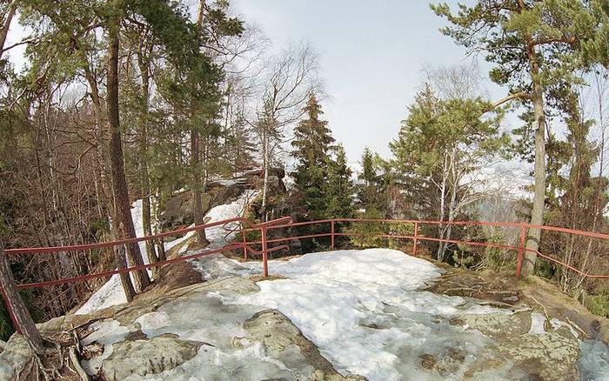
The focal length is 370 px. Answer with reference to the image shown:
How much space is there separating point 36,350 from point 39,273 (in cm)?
1592

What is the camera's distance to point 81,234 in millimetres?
17719

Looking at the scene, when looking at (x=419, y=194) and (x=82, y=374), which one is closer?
(x=82, y=374)

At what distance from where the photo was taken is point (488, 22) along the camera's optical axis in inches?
382

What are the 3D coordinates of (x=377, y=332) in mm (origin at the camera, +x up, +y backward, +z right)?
(-1743, -4508, 890)

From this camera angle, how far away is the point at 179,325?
4242 mm

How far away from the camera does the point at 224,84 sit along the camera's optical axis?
56.5ft

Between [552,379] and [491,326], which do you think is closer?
[552,379]

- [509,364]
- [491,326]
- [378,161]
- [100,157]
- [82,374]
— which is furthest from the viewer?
[378,161]

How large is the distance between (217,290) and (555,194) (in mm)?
15269

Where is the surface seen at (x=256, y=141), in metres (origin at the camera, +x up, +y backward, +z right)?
(2.71, -20.25, -2.66)

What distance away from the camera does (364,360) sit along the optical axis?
3.91m

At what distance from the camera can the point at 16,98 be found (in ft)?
24.3

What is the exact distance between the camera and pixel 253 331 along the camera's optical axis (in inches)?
165

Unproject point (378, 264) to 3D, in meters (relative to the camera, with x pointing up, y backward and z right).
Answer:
(-1.49, -7.38, 1.47)

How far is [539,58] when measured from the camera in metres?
9.46

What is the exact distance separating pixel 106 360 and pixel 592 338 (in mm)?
5447

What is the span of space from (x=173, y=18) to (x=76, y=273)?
551 inches

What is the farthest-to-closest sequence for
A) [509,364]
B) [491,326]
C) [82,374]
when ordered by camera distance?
[491,326], [509,364], [82,374]

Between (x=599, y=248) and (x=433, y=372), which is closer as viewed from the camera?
(x=433, y=372)

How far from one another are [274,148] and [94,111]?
9688 mm

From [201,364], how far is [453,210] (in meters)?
16.4

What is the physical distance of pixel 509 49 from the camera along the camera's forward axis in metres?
9.95
